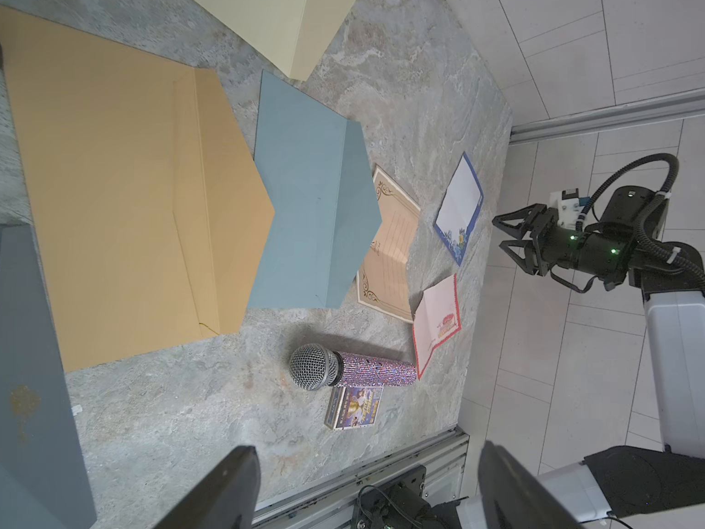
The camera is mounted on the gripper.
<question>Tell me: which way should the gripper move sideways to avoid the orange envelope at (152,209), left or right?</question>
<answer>Right</answer>
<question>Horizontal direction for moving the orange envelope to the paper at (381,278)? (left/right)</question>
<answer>Right</answer>
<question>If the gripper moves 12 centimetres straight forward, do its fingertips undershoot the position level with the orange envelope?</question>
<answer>Yes</answer>
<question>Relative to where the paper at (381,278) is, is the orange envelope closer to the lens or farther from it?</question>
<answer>Closer</answer>
